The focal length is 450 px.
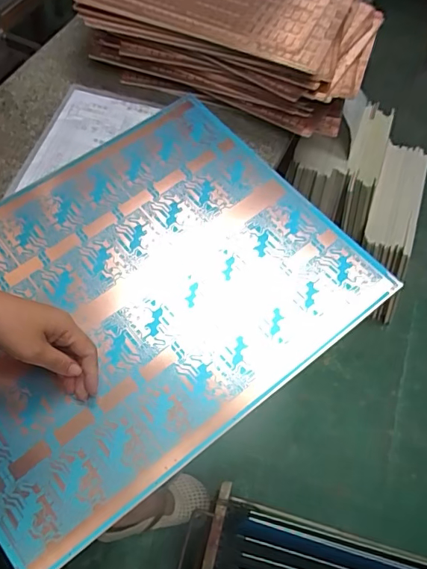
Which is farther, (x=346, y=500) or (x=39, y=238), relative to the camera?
(x=346, y=500)

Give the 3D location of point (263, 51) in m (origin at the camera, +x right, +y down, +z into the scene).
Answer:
(0.055, -0.287, 0.623)

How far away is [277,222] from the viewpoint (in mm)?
569

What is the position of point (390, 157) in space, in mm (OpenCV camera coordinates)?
(386, -275, 1135)

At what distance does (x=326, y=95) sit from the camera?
2.142ft

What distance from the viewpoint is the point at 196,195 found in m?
0.579

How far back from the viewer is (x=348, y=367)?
1085 mm

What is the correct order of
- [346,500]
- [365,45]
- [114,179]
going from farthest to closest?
[346,500] > [365,45] > [114,179]

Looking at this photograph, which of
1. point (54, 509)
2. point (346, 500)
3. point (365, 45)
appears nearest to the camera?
point (54, 509)

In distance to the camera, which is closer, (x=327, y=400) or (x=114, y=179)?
(x=114, y=179)

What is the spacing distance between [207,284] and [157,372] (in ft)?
0.390

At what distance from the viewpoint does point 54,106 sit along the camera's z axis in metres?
0.658

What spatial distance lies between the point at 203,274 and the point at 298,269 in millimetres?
109

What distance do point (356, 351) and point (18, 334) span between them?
893mm

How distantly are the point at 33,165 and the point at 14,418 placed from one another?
0.332 meters

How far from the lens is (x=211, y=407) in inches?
18.13

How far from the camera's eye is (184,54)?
25.97 inches

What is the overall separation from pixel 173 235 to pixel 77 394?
0.723ft

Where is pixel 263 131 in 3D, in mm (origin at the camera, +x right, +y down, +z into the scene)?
(62, -212, 694)

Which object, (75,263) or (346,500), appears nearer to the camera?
(75,263)

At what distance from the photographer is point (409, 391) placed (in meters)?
1.087

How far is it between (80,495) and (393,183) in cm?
94.5

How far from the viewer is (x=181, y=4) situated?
0.655 metres
